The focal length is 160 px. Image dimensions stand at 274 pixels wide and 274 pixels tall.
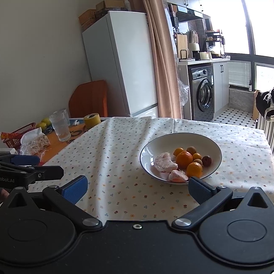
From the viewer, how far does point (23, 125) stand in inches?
45.05

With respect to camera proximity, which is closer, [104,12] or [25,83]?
[104,12]

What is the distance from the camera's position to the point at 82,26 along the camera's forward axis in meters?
1.188

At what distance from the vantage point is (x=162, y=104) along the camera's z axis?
1405 millimetres

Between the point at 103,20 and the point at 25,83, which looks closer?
the point at 103,20

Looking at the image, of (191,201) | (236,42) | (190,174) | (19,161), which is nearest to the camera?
(19,161)

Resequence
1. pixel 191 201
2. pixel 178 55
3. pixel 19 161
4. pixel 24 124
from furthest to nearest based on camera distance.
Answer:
pixel 178 55
pixel 24 124
pixel 191 201
pixel 19 161

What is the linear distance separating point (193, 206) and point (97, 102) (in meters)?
1.172

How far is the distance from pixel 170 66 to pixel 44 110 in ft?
3.985

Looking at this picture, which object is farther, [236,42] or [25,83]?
[236,42]

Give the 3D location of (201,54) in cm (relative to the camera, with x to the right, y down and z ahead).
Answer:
(83.9, -107.2, 172.2)

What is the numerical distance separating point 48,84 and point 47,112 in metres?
0.267

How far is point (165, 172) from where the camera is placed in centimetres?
34.0

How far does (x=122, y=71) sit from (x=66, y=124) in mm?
646

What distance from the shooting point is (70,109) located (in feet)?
4.658

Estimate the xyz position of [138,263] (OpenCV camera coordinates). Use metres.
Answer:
(0.000, 0.038, 0.036)

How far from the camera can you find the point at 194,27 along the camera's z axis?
7.302 feet

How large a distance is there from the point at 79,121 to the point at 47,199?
2.714ft

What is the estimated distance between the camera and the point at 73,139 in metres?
0.656

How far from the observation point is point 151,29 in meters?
1.114

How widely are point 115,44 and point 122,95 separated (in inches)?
16.13

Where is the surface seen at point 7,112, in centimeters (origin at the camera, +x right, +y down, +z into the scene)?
(-113.0, -21.7, 100.7)

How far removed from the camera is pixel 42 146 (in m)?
0.616
